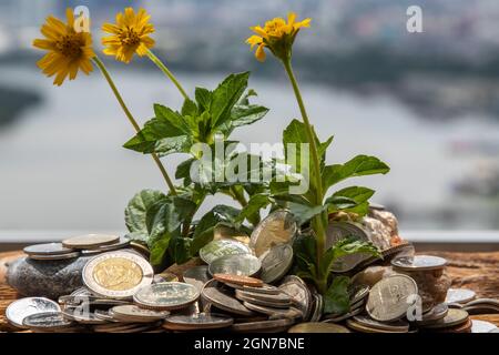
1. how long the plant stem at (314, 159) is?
7.5 centimetres.
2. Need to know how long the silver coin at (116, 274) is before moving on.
2.6 centimetres.
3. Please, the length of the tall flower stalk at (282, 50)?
9.5 centimetres.
